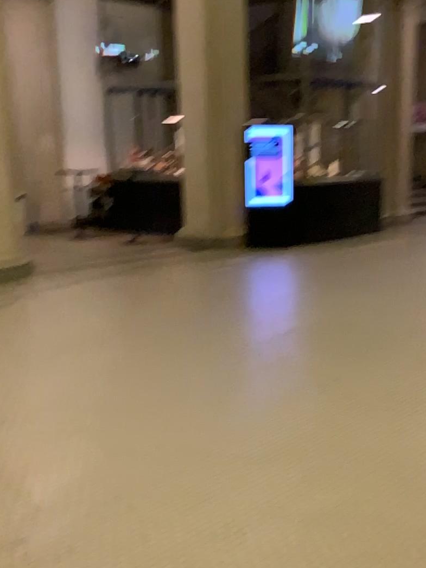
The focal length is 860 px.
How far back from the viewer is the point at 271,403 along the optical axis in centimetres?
492

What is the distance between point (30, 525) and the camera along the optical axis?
135 inches

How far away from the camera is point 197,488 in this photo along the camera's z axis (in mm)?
3746

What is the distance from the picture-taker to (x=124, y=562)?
3.10 m

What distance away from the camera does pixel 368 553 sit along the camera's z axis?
10.1ft

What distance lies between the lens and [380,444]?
422 centimetres

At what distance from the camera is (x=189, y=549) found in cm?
318

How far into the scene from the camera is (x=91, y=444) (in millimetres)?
4363
